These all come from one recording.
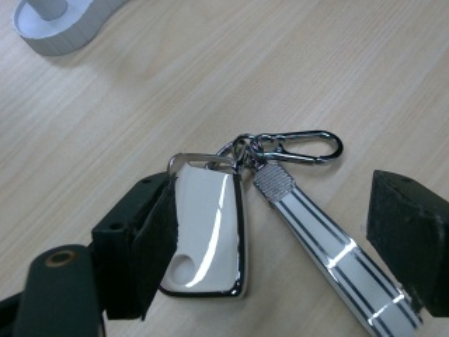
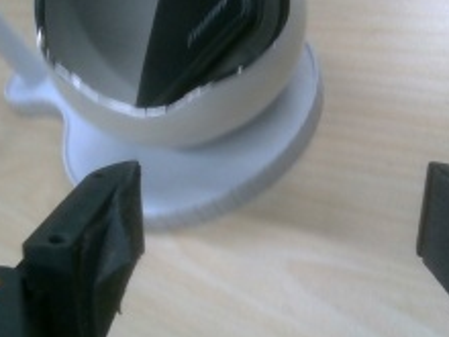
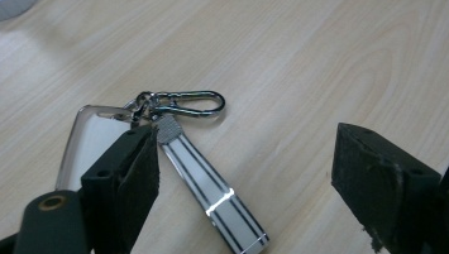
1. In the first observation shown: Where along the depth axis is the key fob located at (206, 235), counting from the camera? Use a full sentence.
The camera sees the key fob located at (206, 235) at a depth of 135 mm.
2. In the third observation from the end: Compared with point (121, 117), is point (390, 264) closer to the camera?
Yes.
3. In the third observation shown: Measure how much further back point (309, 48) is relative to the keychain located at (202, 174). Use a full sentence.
Seen from the camera, point (309, 48) lies further off than the keychain located at (202, 174) by about 51 mm.
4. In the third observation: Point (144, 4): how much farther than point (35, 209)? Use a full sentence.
Subtracting the depth of point (35, 209) from that of point (144, 4) gives 152 mm.
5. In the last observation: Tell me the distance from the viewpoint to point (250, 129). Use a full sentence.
Point (250, 129) is at a depth of 162 mm.
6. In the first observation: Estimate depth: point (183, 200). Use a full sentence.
Seen from the camera, point (183, 200) lies at a depth of 144 mm.
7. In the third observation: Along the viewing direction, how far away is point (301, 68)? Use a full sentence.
Point (301, 68) has a depth from the camera of 181 mm.
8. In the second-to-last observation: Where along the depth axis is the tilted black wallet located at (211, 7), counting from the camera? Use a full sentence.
The range from the camera to the tilted black wallet located at (211, 7) is 176 mm.
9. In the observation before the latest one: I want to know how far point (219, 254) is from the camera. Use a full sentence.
The camera sees point (219, 254) at a depth of 224 mm.
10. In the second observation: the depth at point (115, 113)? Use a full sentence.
Measured from the camera, point (115, 113) is 201 mm away.
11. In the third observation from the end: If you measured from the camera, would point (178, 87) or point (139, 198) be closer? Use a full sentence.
Of point (178, 87) and point (139, 198), the lower depth value goes to point (139, 198).
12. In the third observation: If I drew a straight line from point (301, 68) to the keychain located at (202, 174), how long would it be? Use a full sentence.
As the crow flies, point (301, 68) to the keychain located at (202, 174) is 99 mm.
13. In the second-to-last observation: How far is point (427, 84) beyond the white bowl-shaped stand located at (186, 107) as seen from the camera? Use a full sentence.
The camera's distance to point (427, 84) is greater than its distance to the white bowl-shaped stand located at (186, 107) by 47 mm.
